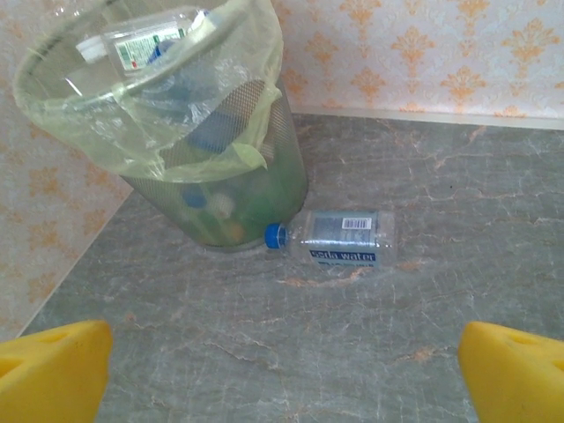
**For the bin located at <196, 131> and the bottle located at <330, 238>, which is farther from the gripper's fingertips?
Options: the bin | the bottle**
the bottle

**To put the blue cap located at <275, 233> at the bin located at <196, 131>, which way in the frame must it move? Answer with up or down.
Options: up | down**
up

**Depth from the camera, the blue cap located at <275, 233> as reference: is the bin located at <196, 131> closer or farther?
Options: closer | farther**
closer

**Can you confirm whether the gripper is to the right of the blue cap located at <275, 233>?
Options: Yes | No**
Yes

